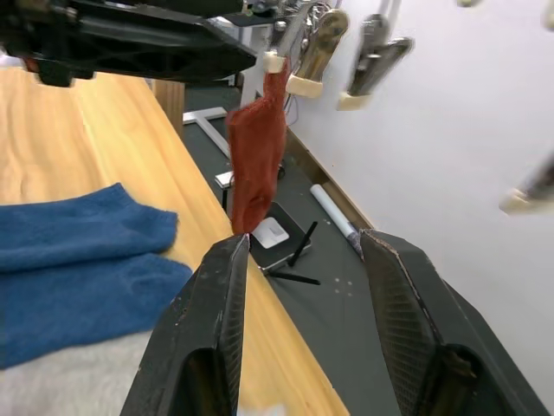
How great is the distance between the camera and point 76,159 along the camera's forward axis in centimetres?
39.5

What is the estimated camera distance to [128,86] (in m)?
0.535

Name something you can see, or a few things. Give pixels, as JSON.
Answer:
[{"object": "hanging red sock", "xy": [256, 153]}]

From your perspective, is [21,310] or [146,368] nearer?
[146,368]

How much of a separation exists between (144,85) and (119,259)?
1.151ft

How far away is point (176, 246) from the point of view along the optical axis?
33.1 centimetres

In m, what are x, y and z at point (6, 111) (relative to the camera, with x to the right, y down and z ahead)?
(-0.352, -0.122, 0.434)

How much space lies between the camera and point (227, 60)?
0.484 feet

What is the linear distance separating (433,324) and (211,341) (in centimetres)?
4.0

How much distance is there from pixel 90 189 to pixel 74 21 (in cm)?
28.2

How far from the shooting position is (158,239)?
1.045 feet

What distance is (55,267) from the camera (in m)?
0.278

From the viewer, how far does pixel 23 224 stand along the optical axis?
290 mm

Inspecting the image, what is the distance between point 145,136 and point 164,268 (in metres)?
0.227

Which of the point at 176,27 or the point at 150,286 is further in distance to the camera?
the point at 150,286

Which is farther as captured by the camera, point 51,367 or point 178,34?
point 51,367

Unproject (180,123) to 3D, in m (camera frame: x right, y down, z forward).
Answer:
(-0.165, -0.140, 0.575)

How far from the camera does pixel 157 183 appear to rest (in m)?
0.390
